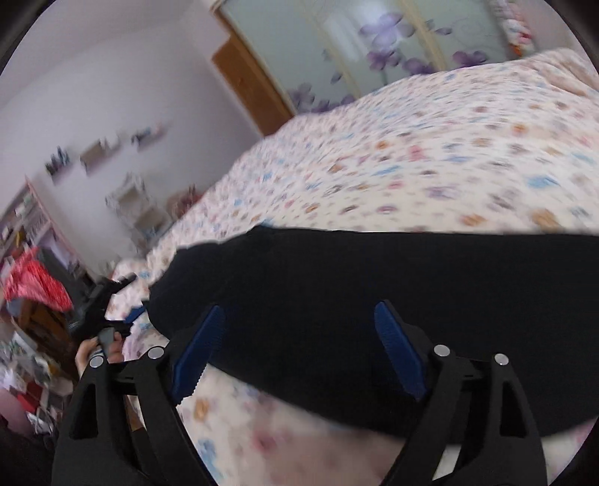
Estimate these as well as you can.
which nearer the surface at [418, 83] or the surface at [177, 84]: the surface at [418, 83]
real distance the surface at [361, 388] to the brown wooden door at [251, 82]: 3.49m
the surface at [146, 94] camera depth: 1.93m
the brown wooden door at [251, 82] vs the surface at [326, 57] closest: the surface at [326, 57]
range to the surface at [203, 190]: 2.63m
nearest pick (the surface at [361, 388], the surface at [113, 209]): the surface at [361, 388]
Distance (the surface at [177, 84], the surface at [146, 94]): 0.49m
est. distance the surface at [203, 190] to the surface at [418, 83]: 2.55m
